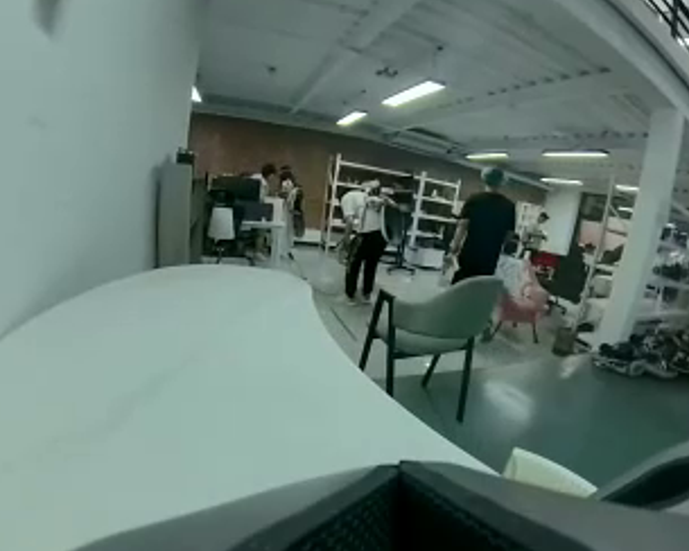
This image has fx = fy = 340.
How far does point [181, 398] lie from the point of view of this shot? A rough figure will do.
0.4 m.

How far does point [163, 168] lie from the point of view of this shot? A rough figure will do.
1.4 m.

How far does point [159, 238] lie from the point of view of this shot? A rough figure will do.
1.5 m.

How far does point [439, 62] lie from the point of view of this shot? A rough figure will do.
3.3 m.

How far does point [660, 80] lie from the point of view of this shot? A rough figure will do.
1.9 m.

